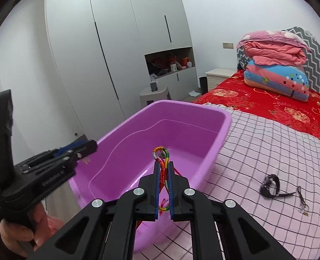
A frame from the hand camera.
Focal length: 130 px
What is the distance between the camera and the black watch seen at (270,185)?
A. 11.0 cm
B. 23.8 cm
B

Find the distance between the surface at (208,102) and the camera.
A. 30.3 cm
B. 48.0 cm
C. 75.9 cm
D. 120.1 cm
C

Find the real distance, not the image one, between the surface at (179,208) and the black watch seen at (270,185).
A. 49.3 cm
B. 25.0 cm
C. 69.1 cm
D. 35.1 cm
D

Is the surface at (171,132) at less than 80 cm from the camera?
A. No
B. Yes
B

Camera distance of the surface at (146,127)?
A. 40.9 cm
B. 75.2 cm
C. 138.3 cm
A

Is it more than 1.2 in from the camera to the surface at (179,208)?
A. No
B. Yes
B

